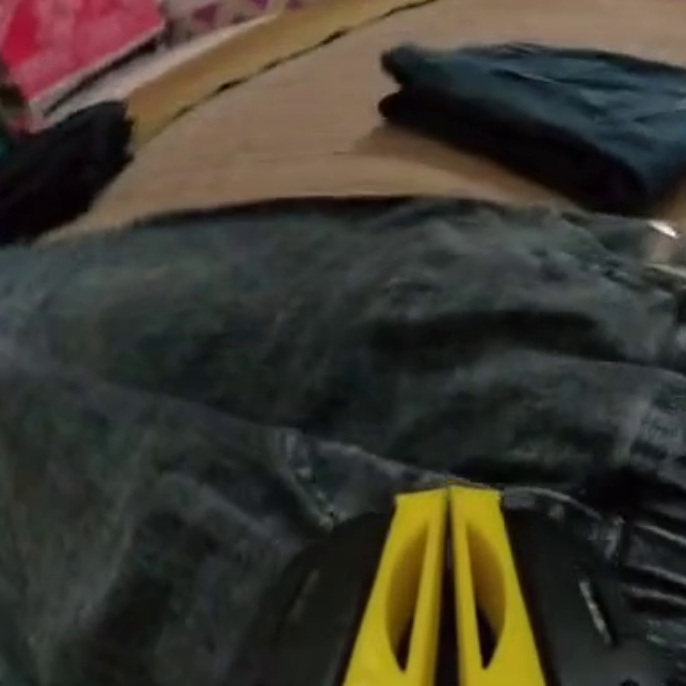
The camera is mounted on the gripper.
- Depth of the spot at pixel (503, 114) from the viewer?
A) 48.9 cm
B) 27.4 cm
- A
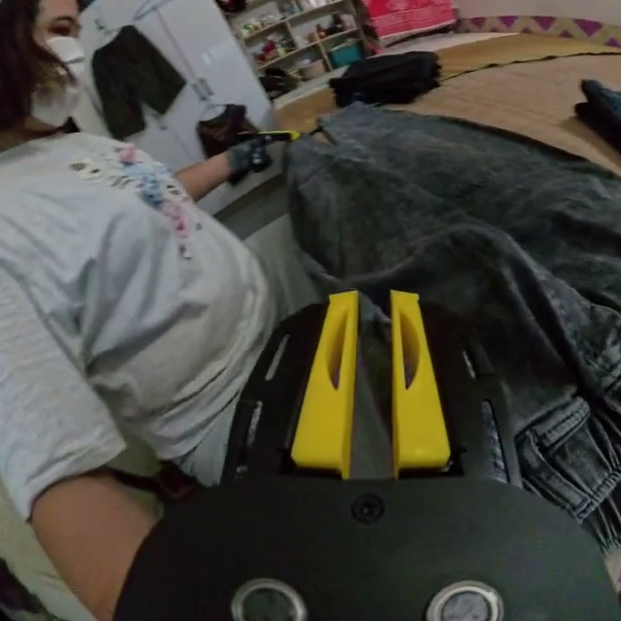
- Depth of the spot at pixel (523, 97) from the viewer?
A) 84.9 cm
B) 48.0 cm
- B
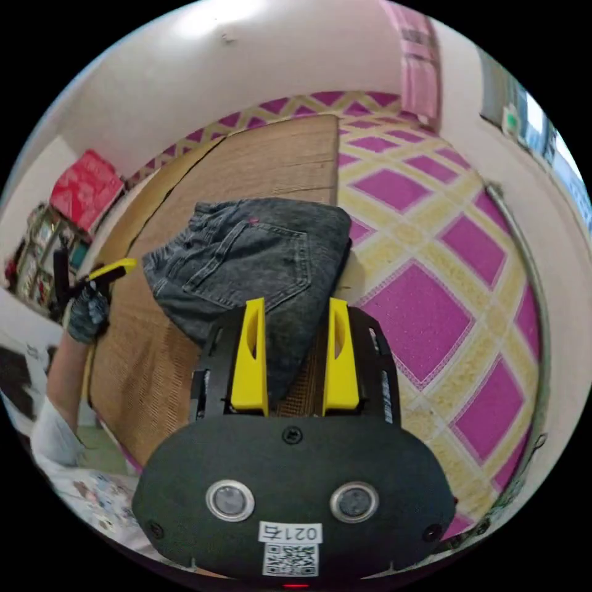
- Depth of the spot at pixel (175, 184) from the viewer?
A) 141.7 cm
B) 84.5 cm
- B
